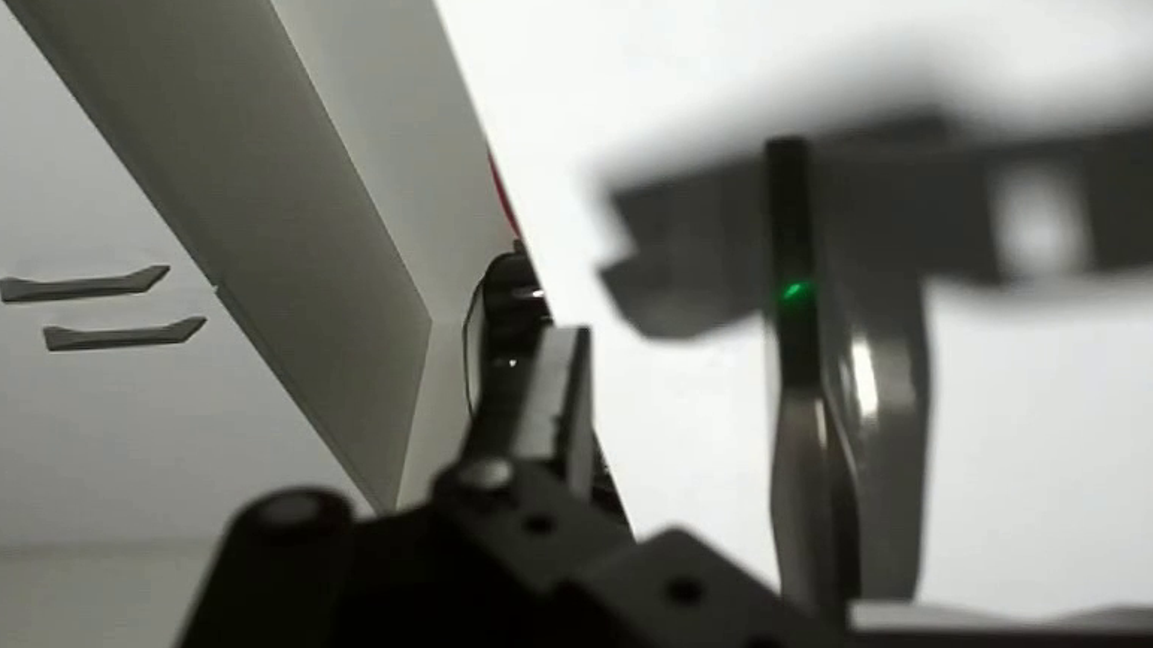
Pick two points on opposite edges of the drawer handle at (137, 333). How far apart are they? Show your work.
Actual size ≈ 15.5 cm
Endpoints: (44, 340), (199, 329)
Size in the image = sqrt((199 - 44)^2 + (340 - 329)^2) = 155 px
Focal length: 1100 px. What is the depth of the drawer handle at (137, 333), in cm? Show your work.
Depth = focal length * actual size / size in the image = 1100 * 15.5 / 155 = 110.0 cm
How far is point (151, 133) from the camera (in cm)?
93.7
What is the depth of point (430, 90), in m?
1.205
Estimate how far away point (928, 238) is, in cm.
16.3
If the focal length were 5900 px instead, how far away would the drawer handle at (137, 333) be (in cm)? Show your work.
Depth = focal length * actual size / size in the image = 5900 * 15.5 / 155 = 590.0 cm
